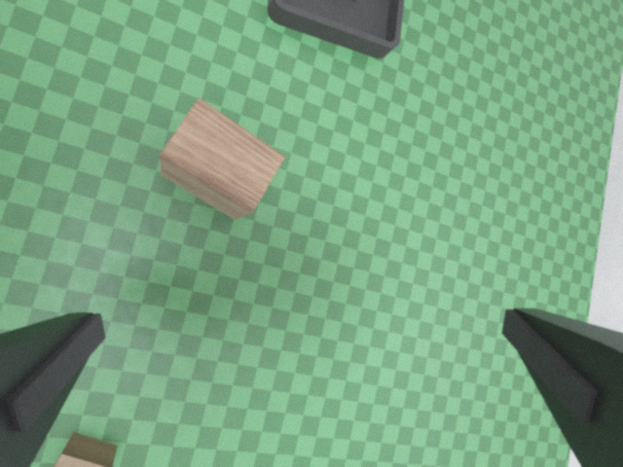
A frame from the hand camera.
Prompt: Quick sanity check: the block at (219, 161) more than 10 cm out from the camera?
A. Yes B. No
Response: A.

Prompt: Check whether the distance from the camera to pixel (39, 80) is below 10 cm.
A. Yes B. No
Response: B.

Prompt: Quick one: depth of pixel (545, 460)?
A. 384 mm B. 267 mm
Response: A.

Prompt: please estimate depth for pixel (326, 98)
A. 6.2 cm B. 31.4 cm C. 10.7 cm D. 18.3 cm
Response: B.

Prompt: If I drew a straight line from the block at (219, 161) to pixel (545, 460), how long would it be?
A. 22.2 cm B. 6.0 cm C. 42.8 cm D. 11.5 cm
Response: C.

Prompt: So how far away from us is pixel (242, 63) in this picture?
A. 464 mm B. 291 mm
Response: B.

